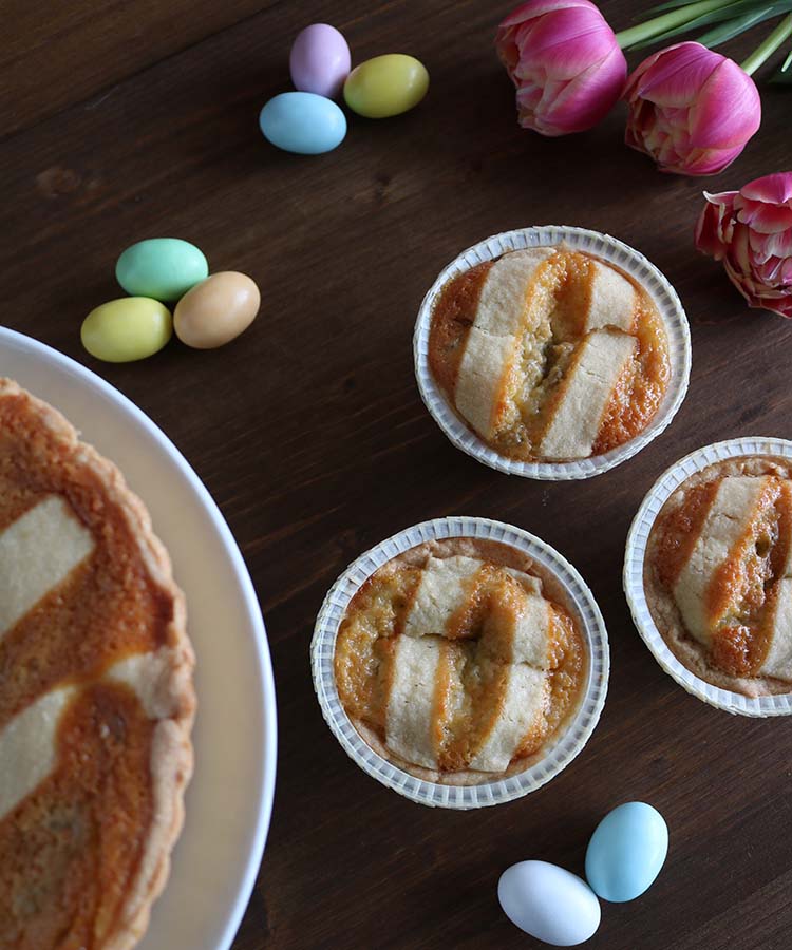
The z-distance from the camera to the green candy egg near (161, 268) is 0.457m.
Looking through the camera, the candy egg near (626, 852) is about 0.445m away.
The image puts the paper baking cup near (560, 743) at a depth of 0.442m.
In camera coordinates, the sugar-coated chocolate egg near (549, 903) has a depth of 0.442m.
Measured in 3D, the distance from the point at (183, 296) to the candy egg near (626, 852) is 0.211m.
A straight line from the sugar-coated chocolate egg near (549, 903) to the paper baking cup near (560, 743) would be 0.046m long.
